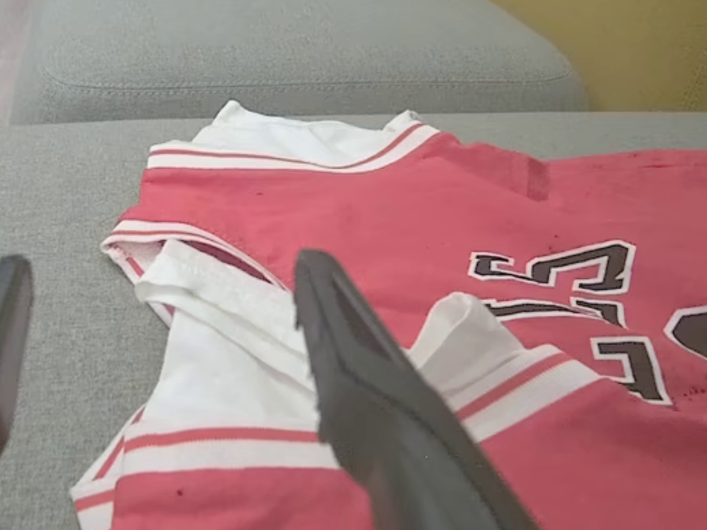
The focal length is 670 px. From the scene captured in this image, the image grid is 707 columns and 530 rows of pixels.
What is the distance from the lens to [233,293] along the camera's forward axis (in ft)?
0.79

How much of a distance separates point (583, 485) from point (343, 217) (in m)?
0.15

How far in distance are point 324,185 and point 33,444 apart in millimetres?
192

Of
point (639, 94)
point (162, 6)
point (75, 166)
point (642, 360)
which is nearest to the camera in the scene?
point (642, 360)

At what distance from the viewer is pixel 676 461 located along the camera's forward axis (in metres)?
0.25

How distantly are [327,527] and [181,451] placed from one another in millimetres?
43

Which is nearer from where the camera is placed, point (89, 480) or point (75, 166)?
point (89, 480)

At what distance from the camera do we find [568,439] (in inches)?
9.46

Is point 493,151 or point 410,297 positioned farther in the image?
point 493,151

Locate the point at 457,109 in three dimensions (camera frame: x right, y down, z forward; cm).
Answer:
(9.3, -14.5, 66.0)

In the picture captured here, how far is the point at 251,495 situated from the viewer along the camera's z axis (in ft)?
0.60

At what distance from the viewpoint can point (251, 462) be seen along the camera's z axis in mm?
189

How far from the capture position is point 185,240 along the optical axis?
27.5cm

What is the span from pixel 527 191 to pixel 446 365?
6.37 inches

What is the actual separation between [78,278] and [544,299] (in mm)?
192

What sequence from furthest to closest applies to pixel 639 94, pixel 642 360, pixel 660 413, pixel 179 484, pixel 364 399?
pixel 639 94, pixel 642 360, pixel 660 413, pixel 179 484, pixel 364 399

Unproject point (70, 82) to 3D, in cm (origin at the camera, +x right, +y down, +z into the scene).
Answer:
(-24.6, -16.3, 54.6)

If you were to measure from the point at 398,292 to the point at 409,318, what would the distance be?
13mm

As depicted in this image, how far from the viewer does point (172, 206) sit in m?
0.31

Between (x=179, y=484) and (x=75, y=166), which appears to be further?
(x=75, y=166)

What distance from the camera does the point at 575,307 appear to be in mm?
303

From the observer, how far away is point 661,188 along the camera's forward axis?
39.7cm

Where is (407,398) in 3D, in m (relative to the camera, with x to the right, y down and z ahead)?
(0.006, 0.015, 0.082)
